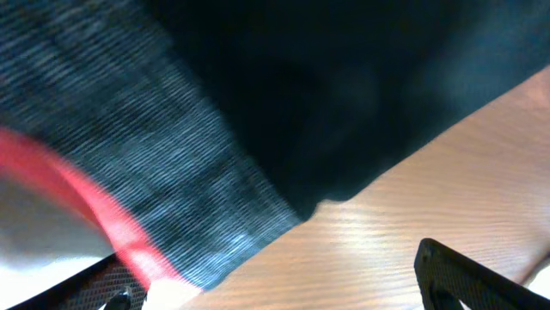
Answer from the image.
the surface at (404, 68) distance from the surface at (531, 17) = 6.8 cm
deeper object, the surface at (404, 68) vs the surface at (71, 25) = The surface at (404, 68)
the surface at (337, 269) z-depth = 15.4 cm
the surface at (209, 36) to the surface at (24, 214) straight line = 6.8 cm
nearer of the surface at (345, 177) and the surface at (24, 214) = The surface at (24, 214)
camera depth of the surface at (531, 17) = 11.8 cm
